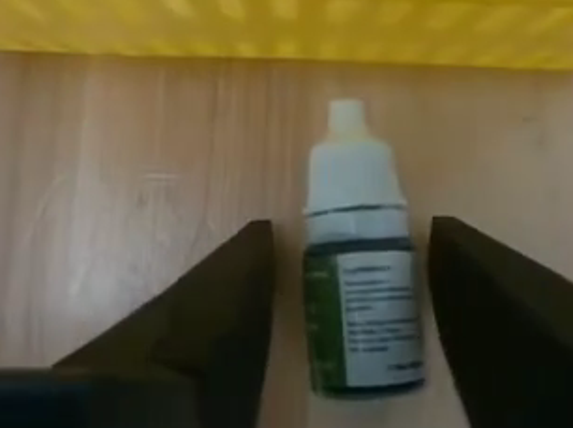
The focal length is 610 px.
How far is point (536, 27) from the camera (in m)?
0.081
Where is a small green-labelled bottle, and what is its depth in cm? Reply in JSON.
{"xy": [358, 264], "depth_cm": 9.8}
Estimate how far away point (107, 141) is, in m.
0.113
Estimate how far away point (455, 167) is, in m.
0.113
